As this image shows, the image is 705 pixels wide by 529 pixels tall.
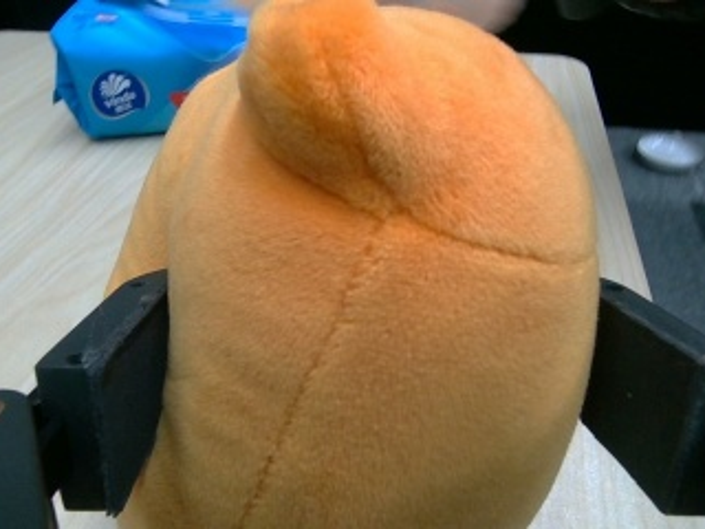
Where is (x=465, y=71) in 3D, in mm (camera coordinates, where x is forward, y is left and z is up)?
(64, -15, 26)

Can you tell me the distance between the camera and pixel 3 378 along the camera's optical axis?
0.573 feet

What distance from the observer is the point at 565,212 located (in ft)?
0.215

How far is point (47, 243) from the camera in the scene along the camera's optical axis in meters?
0.231

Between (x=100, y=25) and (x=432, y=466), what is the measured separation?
12.30 inches

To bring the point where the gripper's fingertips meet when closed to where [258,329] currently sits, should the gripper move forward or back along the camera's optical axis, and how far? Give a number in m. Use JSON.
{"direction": "back", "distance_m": 0.051}

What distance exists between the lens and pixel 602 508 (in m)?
0.142

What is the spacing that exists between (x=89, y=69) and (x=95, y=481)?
283 millimetres

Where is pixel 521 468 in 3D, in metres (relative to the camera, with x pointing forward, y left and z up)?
(0.067, -0.023, -0.028)

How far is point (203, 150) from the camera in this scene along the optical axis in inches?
2.76

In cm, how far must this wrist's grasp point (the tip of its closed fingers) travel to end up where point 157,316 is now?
5.2

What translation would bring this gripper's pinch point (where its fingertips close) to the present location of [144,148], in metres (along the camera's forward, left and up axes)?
(0.184, 0.136, 0.082)

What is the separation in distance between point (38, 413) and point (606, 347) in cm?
8.8

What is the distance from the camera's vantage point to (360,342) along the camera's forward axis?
6.1 centimetres

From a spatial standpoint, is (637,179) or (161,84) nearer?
(161,84)

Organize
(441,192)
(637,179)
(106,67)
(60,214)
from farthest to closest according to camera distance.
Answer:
(637,179) > (106,67) > (60,214) > (441,192)

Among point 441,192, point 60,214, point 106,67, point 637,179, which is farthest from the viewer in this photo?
point 637,179

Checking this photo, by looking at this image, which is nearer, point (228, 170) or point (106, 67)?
point (228, 170)

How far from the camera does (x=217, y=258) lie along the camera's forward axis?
0.065 m

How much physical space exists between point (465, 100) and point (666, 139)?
1.687m

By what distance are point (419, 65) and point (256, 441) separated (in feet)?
0.177

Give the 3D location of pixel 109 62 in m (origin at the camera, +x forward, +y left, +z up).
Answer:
(0.272, 0.143, 0.119)

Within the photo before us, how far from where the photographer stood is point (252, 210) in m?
0.063

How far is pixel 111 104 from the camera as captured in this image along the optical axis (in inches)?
11.22

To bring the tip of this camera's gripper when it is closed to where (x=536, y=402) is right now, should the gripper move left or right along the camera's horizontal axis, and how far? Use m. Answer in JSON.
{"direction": "right", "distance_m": 0.022}
